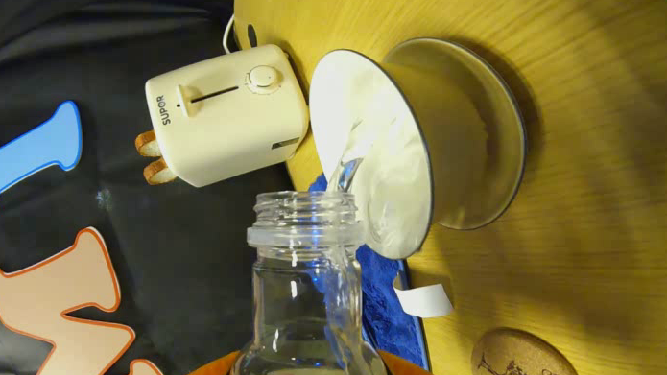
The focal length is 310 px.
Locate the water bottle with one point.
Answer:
(308, 358)

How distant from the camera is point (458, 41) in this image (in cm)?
12.0

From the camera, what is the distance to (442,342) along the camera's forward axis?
21.4cm

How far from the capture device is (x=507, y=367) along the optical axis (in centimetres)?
13.8

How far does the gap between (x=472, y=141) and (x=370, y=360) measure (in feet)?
0.32

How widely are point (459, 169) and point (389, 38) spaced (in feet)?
0.37

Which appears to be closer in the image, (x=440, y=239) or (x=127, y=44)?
(x=440, y=239)

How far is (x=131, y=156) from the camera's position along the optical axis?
16.63 inches

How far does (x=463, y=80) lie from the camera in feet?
0.36

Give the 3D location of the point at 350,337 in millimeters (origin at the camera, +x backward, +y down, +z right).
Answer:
(-90, 56, 7)

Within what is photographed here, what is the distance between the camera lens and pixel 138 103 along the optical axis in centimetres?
44.4

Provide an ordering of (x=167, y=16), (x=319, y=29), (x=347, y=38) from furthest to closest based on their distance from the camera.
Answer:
1. (x=167, y=16)
2. (x=319, y=29)
3. (x=347, y=38)

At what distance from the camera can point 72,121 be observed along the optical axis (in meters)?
0.40

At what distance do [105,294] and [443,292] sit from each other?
455 mm

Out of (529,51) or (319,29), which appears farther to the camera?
(319,29)

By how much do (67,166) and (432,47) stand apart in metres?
0.55

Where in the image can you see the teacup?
(413, 142)

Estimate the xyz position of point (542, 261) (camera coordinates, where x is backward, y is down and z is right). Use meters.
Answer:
(-0.115, 0.034, 0.098)

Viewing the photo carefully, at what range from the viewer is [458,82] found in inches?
4.44
